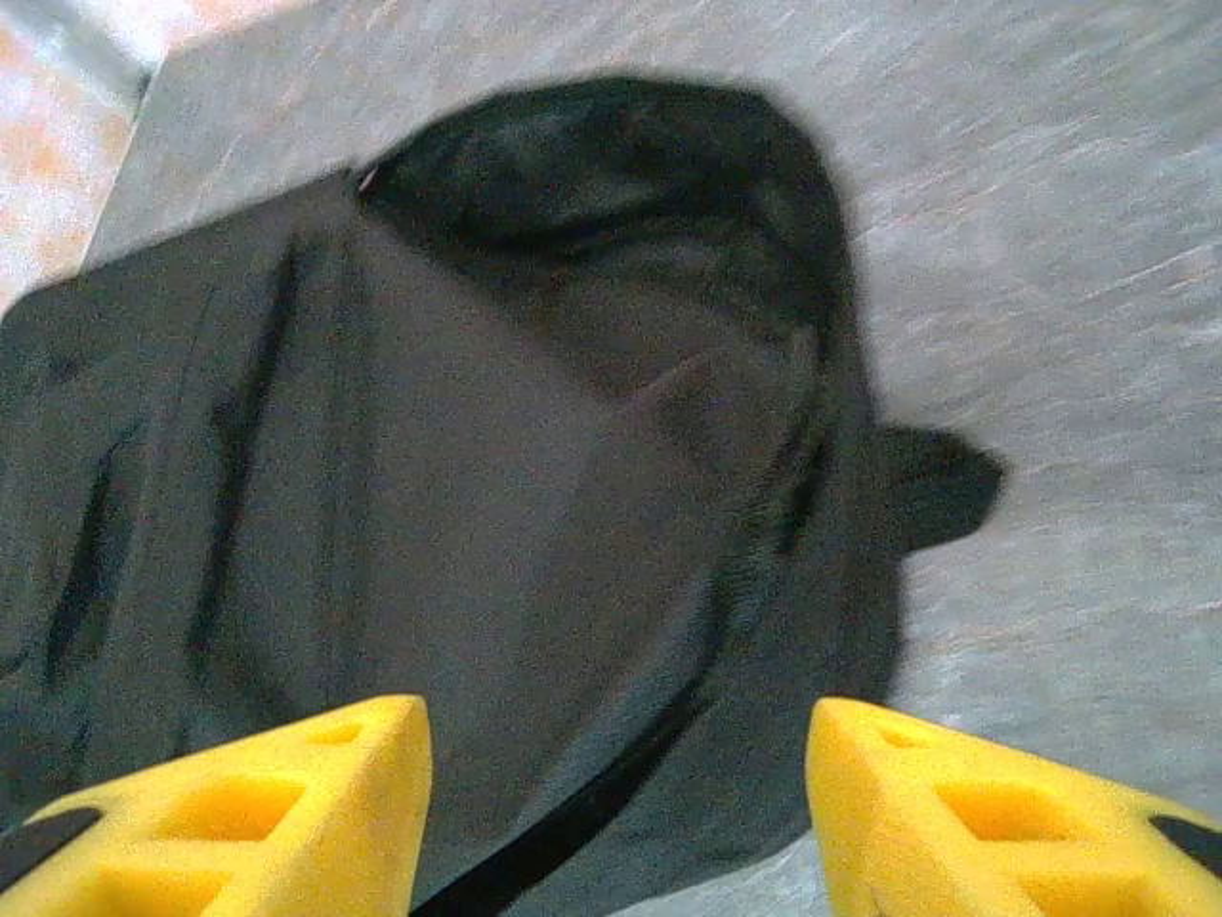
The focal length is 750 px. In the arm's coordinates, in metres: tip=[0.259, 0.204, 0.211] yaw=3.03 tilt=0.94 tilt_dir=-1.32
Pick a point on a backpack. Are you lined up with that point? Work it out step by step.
Backpack: at (489, 425)
Spot straight below the gripper: (865, 754)
Gap right in the picture ≈ -0.074 m
Gap up in the picture ≈ 0.087 m
Picture right, in the arm's axes = (cos(yaw), sin(yaw)) = (cos(3.03), sin(3.03)) = (-0.994, 0.111)
Picture up, in the arm's axes = (-sin(yaw), cos(yaw)) = (-0.111, -0.994)
Move = gap right × picture right + gap up × picture up = -0.074 × (-0.994, 0.111) + 0.087 × (-0.111, -0.994) = (0.064, -0.095) m
New position = tip + move = (0.259, 0.204) + (0.064, -0.095) = (0.323, 0.109) m
Length of the move = √(0.064² + (-0.095)²) = 0.115 m
Lined up (within 0.02 m)? 0.115 ≥ 0.02, so no
